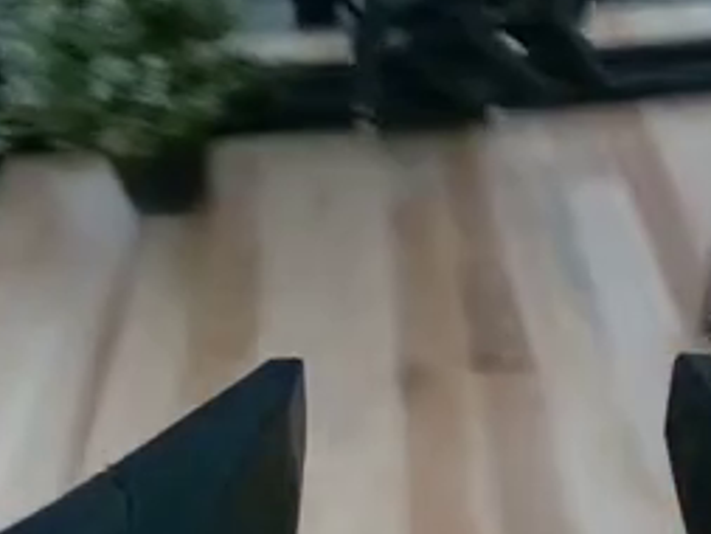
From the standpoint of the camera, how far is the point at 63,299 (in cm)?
63.7

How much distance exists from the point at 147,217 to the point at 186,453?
63.9 cm

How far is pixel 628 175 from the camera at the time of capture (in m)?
0.673

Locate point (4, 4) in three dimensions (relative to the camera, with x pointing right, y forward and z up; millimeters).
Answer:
(-227, 593, 170)

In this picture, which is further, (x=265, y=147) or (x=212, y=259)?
(x=265, y=147)

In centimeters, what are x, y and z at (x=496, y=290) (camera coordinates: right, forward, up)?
(9.3, 59.4, -1.5)

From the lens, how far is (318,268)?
63.3 centimetres

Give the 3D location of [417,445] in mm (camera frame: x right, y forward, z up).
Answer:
(35, 506, -99)

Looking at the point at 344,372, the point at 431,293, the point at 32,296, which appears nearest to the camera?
the point at 344,372

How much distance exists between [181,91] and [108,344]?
6.67 inches

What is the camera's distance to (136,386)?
56.5 centimetres

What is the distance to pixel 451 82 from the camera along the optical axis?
552 mm

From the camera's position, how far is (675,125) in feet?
2.359

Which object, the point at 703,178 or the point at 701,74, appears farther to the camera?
the point at 701,74

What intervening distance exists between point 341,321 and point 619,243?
0.652 feet

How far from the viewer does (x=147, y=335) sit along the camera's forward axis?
0.600m

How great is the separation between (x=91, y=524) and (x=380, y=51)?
478 mm

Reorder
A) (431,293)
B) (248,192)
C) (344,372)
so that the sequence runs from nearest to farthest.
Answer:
1. (344,372)
2. (431,293)
3. (248,192)

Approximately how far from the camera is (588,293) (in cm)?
58.2

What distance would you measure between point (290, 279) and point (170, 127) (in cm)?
12.9

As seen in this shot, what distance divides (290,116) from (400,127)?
9.4cm

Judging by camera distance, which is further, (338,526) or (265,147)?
(265,147)

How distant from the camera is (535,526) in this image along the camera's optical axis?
1.499ft
